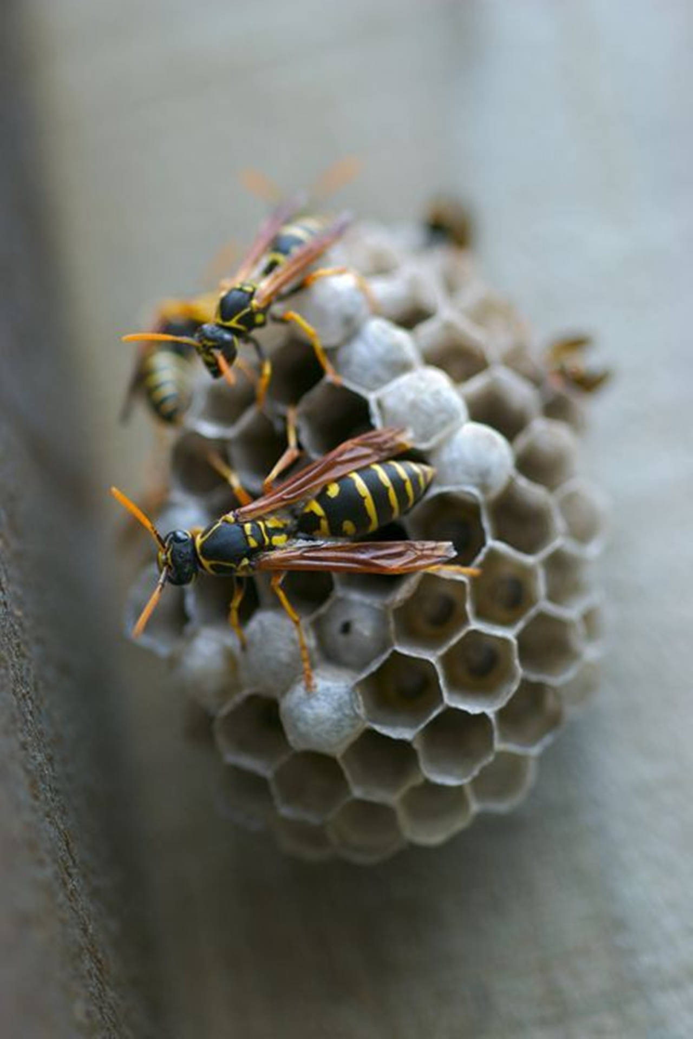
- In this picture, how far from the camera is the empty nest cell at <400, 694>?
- 9.8 cm
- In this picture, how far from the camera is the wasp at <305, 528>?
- 9.4 cm
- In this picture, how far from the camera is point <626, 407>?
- 12.0 cm
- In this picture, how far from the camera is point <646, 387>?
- 12.0 cm
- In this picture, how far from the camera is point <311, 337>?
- 9.7 cm
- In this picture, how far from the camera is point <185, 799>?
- 11.2 cm
